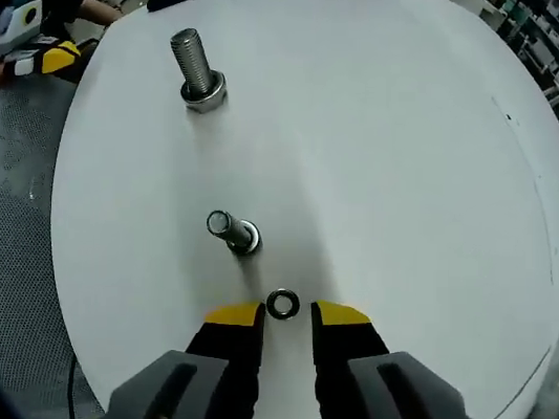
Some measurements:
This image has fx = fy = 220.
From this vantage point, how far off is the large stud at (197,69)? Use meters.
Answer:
0.115
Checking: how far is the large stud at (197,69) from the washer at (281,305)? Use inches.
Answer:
6.2
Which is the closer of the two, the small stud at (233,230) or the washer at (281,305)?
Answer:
small stud
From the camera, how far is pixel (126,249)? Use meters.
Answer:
0.130
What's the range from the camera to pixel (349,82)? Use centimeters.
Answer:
16.2
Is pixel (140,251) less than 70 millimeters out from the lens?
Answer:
no
